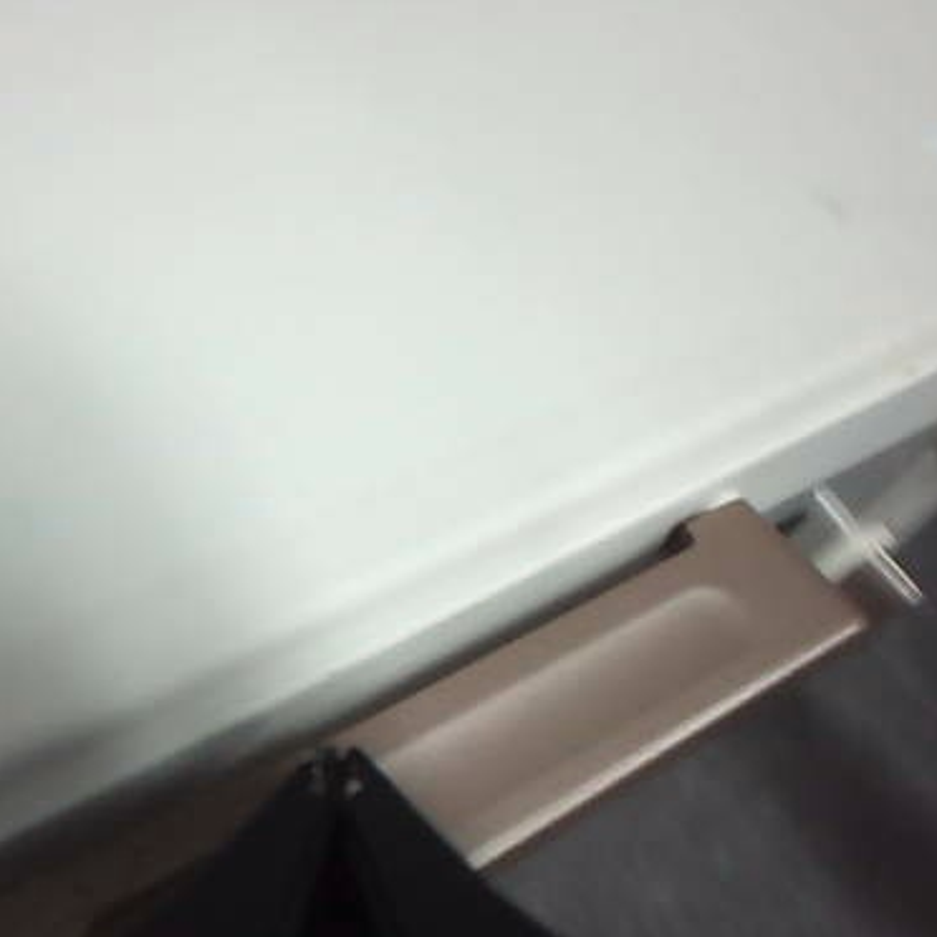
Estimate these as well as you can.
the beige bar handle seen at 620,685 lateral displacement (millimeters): right 36
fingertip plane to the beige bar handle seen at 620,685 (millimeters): 29
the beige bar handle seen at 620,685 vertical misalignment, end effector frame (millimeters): up 3
